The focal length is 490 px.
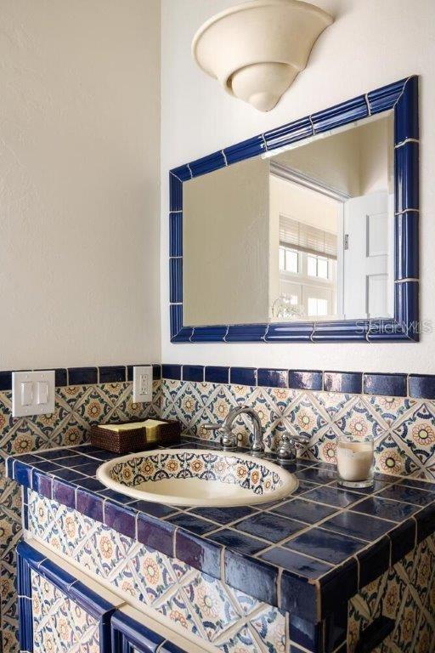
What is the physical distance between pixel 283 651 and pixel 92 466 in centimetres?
66

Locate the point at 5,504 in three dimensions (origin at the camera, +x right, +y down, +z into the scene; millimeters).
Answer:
(-556, 467, 1276)

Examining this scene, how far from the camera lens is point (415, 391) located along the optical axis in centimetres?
106

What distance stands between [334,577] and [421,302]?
63 centimetres

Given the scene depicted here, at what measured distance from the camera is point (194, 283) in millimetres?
1574

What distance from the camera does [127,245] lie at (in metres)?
1.60

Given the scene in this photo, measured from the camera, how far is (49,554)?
1.16 m

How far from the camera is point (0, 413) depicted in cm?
128

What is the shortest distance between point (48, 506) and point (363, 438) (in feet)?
2.53

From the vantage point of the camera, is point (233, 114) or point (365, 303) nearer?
point (365, 303)

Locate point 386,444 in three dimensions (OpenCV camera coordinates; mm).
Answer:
(383, 266, 1099)

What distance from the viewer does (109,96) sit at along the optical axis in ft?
5.13

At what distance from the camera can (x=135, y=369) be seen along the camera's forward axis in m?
1.59

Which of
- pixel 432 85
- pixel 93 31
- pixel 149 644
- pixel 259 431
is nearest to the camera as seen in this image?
pixel 149 644

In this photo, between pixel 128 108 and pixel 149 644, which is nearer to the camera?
pixel 149 644

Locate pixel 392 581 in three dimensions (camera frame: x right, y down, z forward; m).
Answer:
(0.29, 0.43, 0.82)

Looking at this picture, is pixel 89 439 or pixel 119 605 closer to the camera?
pixel 119 605

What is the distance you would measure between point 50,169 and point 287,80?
704 millimetres

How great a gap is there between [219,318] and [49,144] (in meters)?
0.71

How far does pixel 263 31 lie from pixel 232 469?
108 centimetres

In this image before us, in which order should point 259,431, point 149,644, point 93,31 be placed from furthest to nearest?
point 93,31 → point 259,431 → point 149,644

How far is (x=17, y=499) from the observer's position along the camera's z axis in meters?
1.30

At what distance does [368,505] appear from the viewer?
2.99ft
